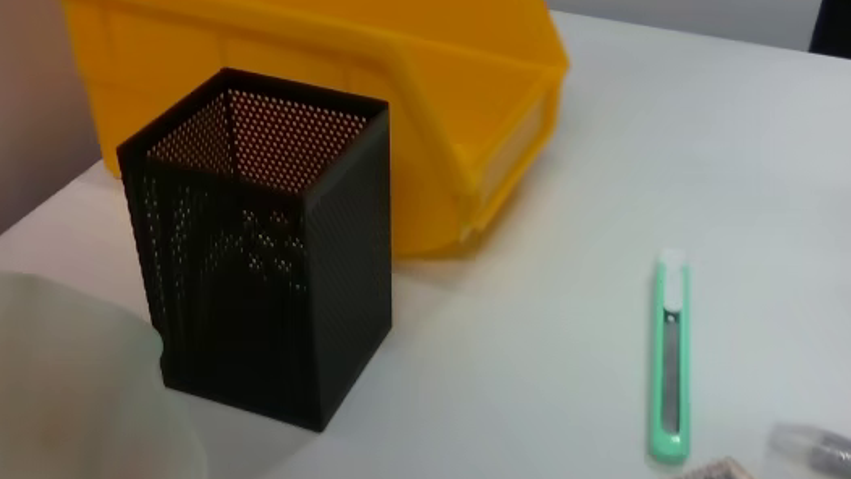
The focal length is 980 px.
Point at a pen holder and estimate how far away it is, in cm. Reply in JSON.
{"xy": [308, 241], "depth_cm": 32.5}
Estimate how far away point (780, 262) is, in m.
0.480
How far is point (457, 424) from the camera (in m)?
0.384
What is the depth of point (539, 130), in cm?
50.7
